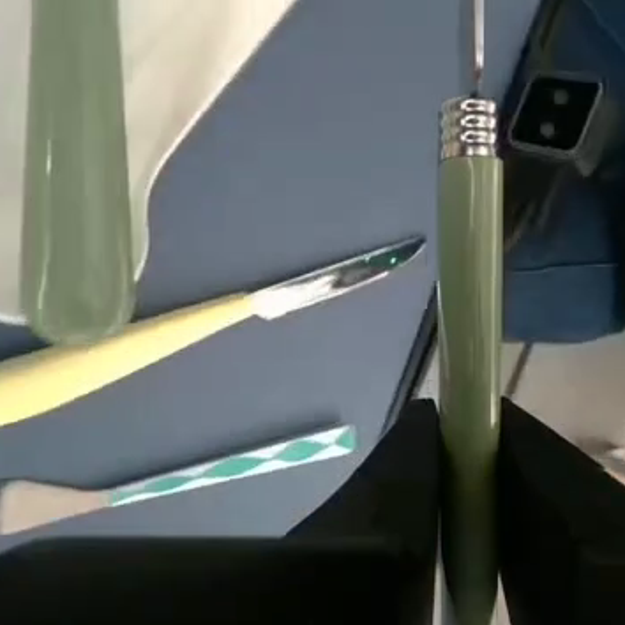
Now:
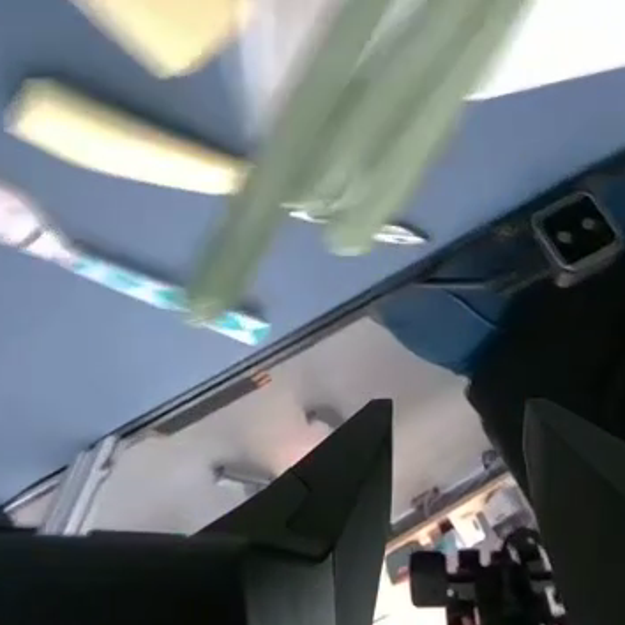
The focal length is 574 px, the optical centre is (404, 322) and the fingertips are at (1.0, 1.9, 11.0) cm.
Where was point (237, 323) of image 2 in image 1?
[316, 444]
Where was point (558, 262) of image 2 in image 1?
[560, 156]
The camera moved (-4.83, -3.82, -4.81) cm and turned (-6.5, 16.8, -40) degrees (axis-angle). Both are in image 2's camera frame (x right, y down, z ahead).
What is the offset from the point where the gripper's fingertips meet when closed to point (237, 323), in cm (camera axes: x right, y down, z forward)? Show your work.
In image 1: (316, 444)
Lens distortion: small
Corrected for the turn = (316, 444) rotated by (6.5, -16.8, 40) degrees = (102, 238)
Shift in x = 102 - 237 = -135 px
Pixels from centre = 102 - 404 = -302 px
Depth = (focal length * move right - pixels from centre * move ahead) / shift = (574 * (-4.83) - (-302) * (-4.81)) / (-135) = (-2772.42 - 1452.62) / (-135) = -4225.04 / (-135) = 31.3 cm
Right of the camera = (x - centre x) * depth / focal length = (237 - 404) * 31.3 / 574 = -9.1 cm
Down from the camera = (y - centre y) * depth / focal length = (323 - 322) * 31.3 / 574 = 0.1 cm
Offset = (right, down, depth) - fingertips = (-9.1, 0.1, 31.3) - (1.0, 1.9, 11.0) = (-10.1, -1.8, 20.3) cm
Between the fingers? no
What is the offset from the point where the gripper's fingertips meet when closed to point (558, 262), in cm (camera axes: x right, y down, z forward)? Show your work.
In image 1: (560, 156)
Lens distortion: small
Corrected for the turn = (560, 156) rotated by (6.5, -16.8, 40) degrees = (491, 182)
Shift in y = 182 - 262 = -80 px
Pixels from centre = 182 - 322 = -140 px
Depth = (focal length * move down - pixels from centre * move ahead) / shift = (574 * (-3.82) - (-140) * (-4.81)) / (-80) = (-2192.68 - 673.4) / (-80) = -2866.08 / (-80) = 35.8 cm
Right of the camera = (x - centre x) * depth / focal length = (558 - 404) * 35.8 / 574 = 9.6 cm
Down from the camera = (y - centre y) * depth / focal length = (262 - 322) * 35.8 / 574 = -3.7 cm
Offset = (right, down, depth) - fingertips = (9.6, -3.7, 35.8) - (1.0, 1.9, 11.0) = (8.6, -5.6, 24.8) cm
Between the fingers? no
